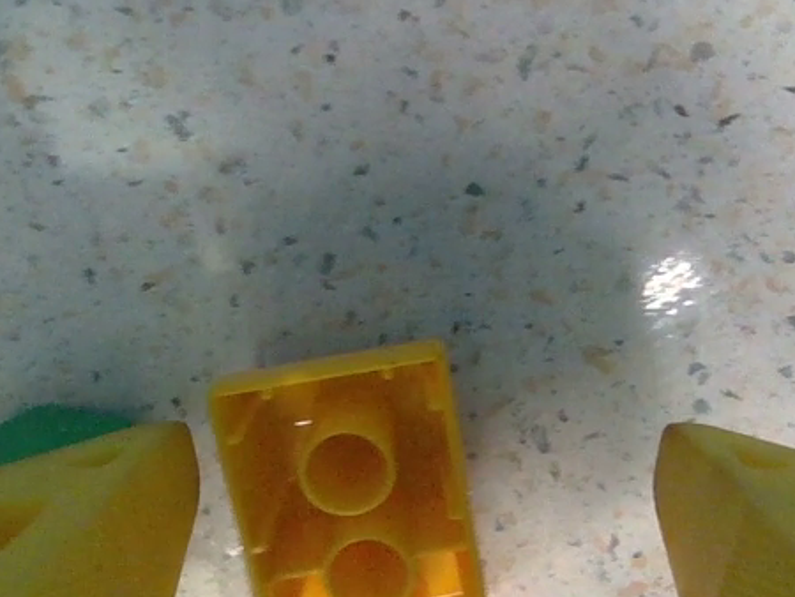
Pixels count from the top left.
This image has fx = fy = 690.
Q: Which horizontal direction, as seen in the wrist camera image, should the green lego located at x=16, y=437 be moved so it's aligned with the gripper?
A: Right
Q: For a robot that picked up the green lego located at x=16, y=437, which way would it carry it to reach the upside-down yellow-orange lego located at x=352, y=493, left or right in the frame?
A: Right
